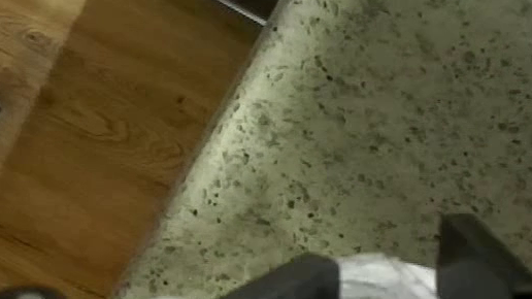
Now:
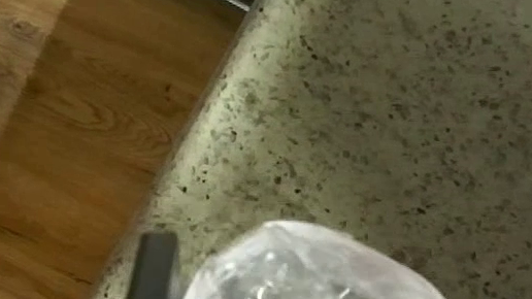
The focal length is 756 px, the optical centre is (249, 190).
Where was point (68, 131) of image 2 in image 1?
[80, 142]
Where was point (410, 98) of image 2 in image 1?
[427, 121]
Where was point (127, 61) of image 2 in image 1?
[140, 72]
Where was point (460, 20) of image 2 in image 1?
[478, 41]
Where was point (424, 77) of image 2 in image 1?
[441, 100]
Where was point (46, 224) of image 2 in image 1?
[57, 235]
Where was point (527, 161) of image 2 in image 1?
out of view
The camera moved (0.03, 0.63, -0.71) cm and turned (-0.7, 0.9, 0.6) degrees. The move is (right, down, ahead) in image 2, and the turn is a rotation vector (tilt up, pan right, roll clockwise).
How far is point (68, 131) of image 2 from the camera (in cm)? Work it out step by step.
Match in image 1: (80, 142)
Lens distortion: small
Without the rotation = (80, 142) rotated by (0.7, -0.9, -0.6) degrees = (67, 134)
Parallax in y = 134 - 131 = 3 px, too small to triangulate
Depth by eye ~ 118.3 cm
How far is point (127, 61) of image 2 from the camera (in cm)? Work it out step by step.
Match in image 1: (140, 72)
Lens distortion: small
Without the rotation = (140, 72) rotated by (0.7, -0.9, -0.6) degrees = (126, 63)
Parallax in y = 63 - 61 = 2 px, too small to triangulate
Depth by eye ~ 120.8 cm
